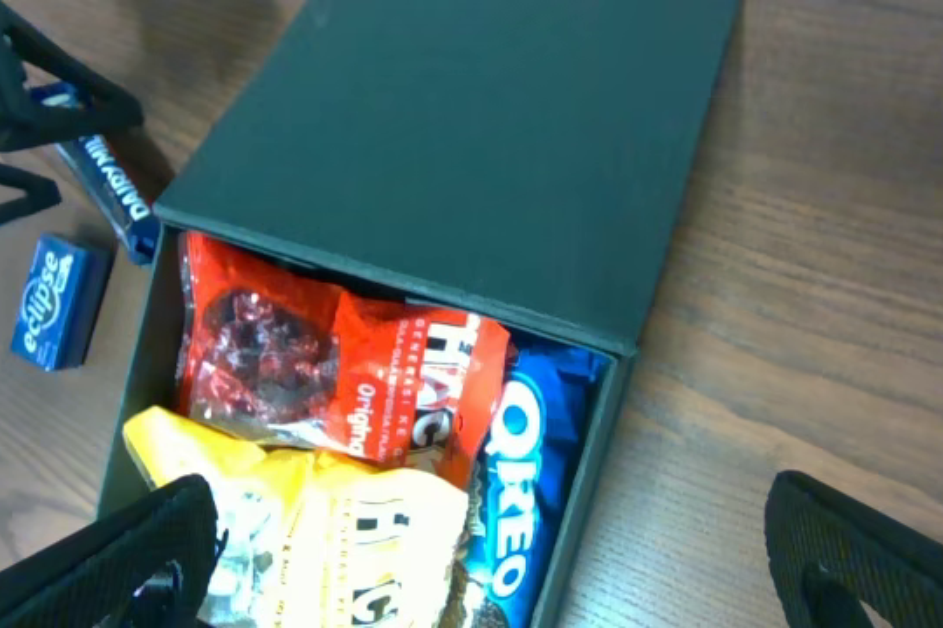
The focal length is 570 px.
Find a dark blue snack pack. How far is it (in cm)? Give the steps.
Location: (61, 295)
Opposite edges: (41, 366), (76, 246)
Span in the image = sqrt((76 - 41)**2 + (366 - 246)**2) = 125 px
Actual span ~ 7.7 cm
Depth = focal length * actual span / span in the image = 570 * 7.7 / 125 = 35.1 cm
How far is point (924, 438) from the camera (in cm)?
22.0
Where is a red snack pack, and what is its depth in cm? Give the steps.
Location: (330, 368)
Opposite edges: (304, 445), (349, 293)
Span in the image = sqrt((349 - 304)**2 + (445 - 293)**2) = 159 px
Actual span ~ 6.9 cm
Depth = focal length * actual span / span in the image = 570 * 6.9 / 159 = 24.7 cm
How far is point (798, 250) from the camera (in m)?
0.235
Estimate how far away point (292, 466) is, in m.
0.233
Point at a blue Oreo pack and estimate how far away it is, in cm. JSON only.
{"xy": [531, 447], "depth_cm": 22.2}
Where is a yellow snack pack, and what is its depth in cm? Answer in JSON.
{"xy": [341, 529], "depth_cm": 21.4}
